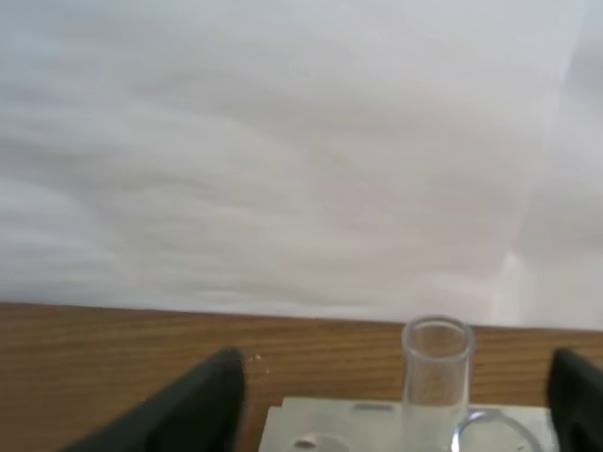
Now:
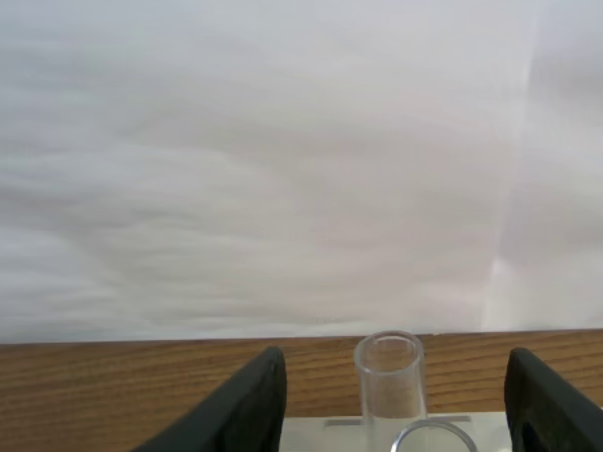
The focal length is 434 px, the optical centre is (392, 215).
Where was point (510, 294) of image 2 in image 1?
[519, 289]
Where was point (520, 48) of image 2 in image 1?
[557, 38]
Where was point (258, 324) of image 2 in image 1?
[261, 301]
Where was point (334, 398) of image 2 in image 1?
[336, 381]
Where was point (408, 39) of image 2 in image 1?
[443, 19]
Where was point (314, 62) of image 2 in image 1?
[343, 35]
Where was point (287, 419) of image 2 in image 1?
[288, 399]
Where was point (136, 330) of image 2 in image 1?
[136, 298]
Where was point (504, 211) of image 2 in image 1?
[522, 205]
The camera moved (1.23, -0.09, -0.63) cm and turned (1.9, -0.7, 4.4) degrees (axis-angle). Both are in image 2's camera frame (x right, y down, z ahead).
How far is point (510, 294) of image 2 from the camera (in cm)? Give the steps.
Match in image 1: (519, 289)
Lens distortion: small
Without the rotation = (519, 289) rotated by (-1.9, 0.7, -4.4) degrees = (531, 294)
Shift in x = 531 - 510 = 21 px
Pixels from centre = 531 - 392 = 139 px
Depth = (focal length * move right - pixels from centre * move ahead) / shift = (434 * 1.23 - 139 * (-0.63)) / 21 = (533.82 - (-87.57)) / 21 = 621.39 / 21 = 29.6 cm
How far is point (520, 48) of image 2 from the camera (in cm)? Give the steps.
Match in image 1: (557, 38)
Lens distortion: small
Without the rotation = (557, 38) rotated by (-1.9, 0.7, -4.4) degrees = (547, 42)
Shift in x = 547 - 520 = 27 px
Pixels from centre = 547 - 392 = 155 px
Depth = (focal length * move right - pixels from centre * move ahead) / shift = (434 * 1.23 - 155 * (-0.63)) / 27 = (533.82 - (-97.65)) / 27 = 631.47 / 27 = 23.4 cm
